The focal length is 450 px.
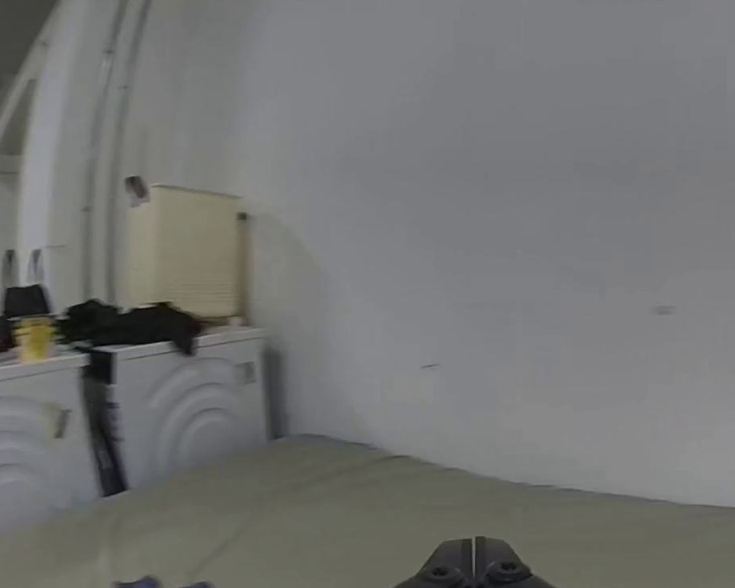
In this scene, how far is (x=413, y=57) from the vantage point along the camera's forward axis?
4.417 ft

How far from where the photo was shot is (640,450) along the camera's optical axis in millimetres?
933

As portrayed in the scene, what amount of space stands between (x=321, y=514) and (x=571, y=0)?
148.0 cm

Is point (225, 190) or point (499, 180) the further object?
point (225, 190)

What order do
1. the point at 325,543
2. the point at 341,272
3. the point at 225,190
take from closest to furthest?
the point at 325,543, the point at 341,272, the point at 225,190

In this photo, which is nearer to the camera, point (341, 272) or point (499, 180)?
point (499, 180)

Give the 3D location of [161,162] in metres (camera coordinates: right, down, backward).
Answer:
(-1.044, -0.662, -2.121)

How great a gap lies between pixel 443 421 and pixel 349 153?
3.016ft

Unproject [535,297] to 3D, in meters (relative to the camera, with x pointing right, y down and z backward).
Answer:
(0.431, 0.003, -1.116)

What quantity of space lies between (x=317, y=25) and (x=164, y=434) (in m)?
1.53

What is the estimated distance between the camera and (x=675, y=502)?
866 millimetres

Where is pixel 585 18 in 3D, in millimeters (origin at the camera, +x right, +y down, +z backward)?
(545, -790, -1018)

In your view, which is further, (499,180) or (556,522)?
(499,180)

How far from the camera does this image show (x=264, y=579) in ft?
2.21

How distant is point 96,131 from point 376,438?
1.85 meters

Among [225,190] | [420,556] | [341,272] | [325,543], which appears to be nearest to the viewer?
[420,556]

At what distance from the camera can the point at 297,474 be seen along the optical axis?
1.13 m

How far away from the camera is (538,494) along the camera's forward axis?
0.95m

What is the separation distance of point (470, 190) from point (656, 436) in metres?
0.82

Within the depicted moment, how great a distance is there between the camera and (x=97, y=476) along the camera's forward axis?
1051 mm

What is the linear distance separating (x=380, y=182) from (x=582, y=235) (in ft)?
2.15

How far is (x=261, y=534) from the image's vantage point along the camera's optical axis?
2.717ft

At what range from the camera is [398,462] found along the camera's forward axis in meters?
1.20
